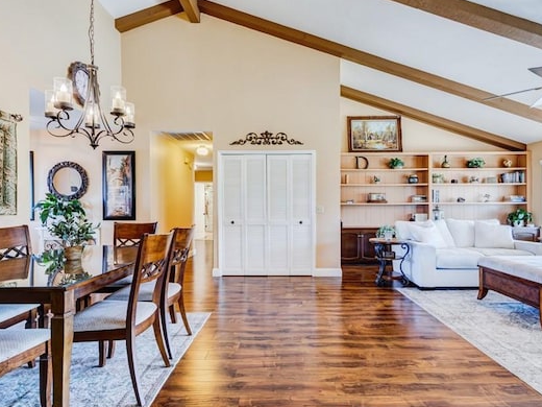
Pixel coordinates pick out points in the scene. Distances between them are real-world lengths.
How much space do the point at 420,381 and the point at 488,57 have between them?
12.8 feet

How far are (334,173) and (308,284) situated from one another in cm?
184

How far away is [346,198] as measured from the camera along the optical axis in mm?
6890

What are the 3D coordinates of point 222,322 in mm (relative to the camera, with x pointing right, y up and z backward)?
(-471, -1188, -3337)

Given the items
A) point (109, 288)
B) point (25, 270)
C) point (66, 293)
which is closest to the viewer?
point (66, 293)

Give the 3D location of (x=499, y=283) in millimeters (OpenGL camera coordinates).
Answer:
(2540, -885, -3496)

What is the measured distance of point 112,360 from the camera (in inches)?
102

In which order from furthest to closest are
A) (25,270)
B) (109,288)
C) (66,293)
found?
(109,288)
(25,270)
(66,293)

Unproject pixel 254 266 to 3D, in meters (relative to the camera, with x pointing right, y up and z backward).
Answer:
(-0.25, -1.05, -5.53)

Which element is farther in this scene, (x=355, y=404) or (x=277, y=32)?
(x=277, y=32)

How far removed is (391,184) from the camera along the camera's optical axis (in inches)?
266

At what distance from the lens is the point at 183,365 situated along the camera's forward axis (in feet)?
8.08

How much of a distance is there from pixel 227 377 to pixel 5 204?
8.95ft

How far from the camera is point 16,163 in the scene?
3453mm

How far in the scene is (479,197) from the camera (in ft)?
21.8

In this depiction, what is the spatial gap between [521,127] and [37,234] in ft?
27.0

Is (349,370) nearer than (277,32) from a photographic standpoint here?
Yes

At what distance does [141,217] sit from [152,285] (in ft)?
9.92

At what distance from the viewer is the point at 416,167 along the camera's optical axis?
6792 millimetres

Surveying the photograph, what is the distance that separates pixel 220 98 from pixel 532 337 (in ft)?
16.7

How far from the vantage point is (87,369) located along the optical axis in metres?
2.46

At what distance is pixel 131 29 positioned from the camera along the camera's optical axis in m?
5.63
